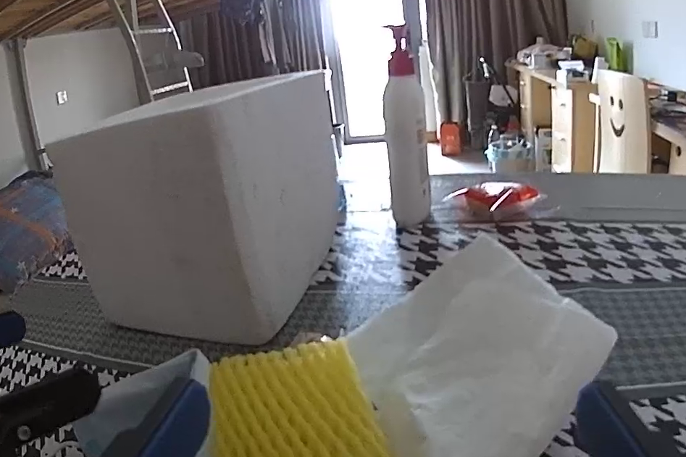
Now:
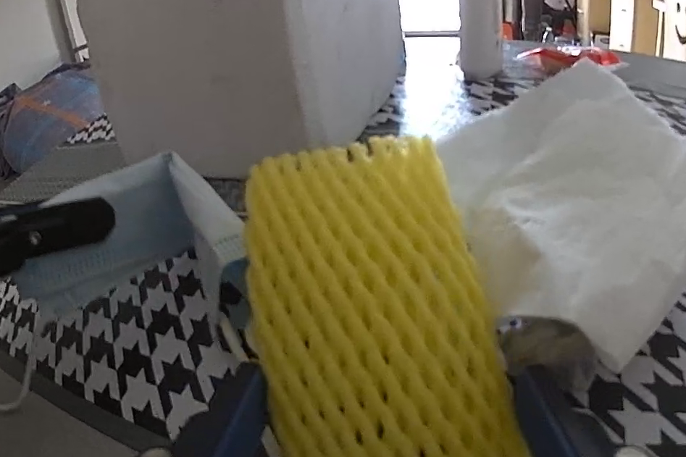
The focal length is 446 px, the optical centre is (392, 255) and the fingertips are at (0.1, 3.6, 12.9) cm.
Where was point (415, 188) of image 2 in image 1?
[333, 386]
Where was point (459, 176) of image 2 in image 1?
[372, 360]
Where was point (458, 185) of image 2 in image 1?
[372, 368]
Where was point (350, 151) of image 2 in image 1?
[284, 355]
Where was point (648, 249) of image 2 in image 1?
[513, 422]
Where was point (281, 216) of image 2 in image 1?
[236, 409]
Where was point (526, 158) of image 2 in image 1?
[425, 343]
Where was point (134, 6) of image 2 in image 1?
[101, 183]
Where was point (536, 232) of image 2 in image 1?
[424, 418]
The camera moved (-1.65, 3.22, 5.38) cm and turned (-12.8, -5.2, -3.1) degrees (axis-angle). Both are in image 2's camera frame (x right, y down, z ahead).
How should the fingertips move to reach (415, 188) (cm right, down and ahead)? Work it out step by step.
Same point in image 1: (333, 386)
Lens distortion: small
Corrected for the turn = (333, 386) rotated by (12.8, 5.2, 3.1) degrees = (371, 280)
Parallax in y = 280 - 188 = 92 px
Pixels from centre = 280 - 255 = 25 px
Depth = (focal length · move down - pixels from centre · move ahead) / parallax = (446 · 3.22 - 25 · 5.38) / 92 = (1436.12 - 134.5) / 92 = 1301.62 / 92 = 14.1 cm
Right of the camera = (x - centre x) · depth / focal length = (415 - 392) · 14.1 / 446 = 0.7 cm
Down from the camera = (y - centre y) · depth / focal length = (188 - 255) · 14.1 / 446 = -2.1 cm
Offset = (right, down, depth) - fingertips = (0.7, -2.1, 14.1) - (0.1, 3.6, 12.9) = (0.6, -5.7, 1.2) cm
Would closing now pinch that exact spot? no
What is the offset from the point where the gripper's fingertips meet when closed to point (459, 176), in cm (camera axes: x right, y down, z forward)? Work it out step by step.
Same point in image 1: (372, 360)
Lens distortion: small
Corrected for the turn = (372, 360) rotated by (12.8, 5.2, 3.1) degrees = (410, 258)
Parallax in y = 258 - 176 = 82 px
Pixels from centre = 258 - 255 = 3 px
Depth = (focal length · move down - pixels from centre · move ahead) / parallax = (446 · 3.22 - 3 · 5.38) / 82 = (1436.12 - 16.14) / 82 = 1419.98 / 82 = 17.3 cm
Right of the camera = (x - centre x) · depth / focal length = (459 - 392) · 17.3 / 446 = 2.6 cm
Down from the camera = (y - centre y) · depth / focal length = (176 - 255) · 17.3 / 446 = -3.1 cm
Offset = (right, down, depth) - fingertips = (2.6, -3.1, 17.3) - (0.1, 3.6, 12.9) = (2.5, -6.7, 4.4) cm
Would closing now pinch that exact spot? no
